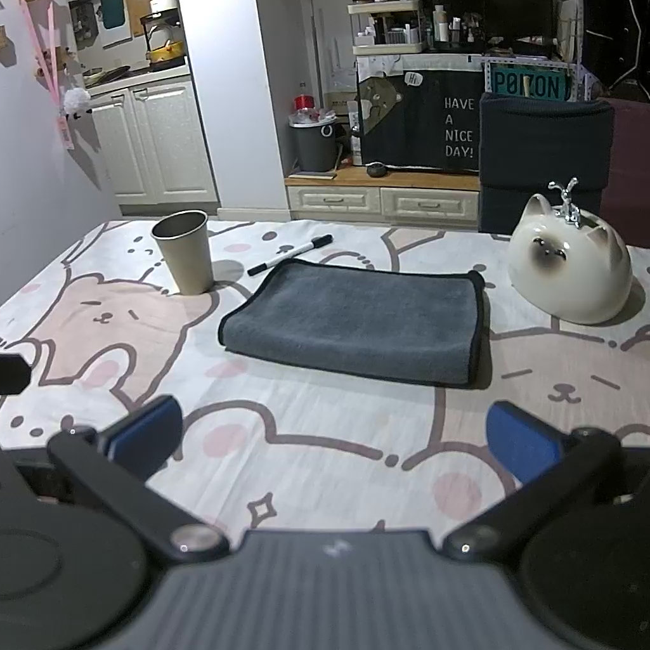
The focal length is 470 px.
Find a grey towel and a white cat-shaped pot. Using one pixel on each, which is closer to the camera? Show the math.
Grey towel: at (326, 317), depth ≈ 57.0 cm
White cat-shaped pot: at (569, 262), depth ≈ 49.3 cm
Compare the depths: 49.3 < 57.0
Closer: white cat-shaped pot
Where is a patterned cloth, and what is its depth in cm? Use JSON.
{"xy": [280, 446], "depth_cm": 43.0}
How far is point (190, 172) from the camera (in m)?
2.578
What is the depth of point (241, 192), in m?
2.533
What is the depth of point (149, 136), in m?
2.493
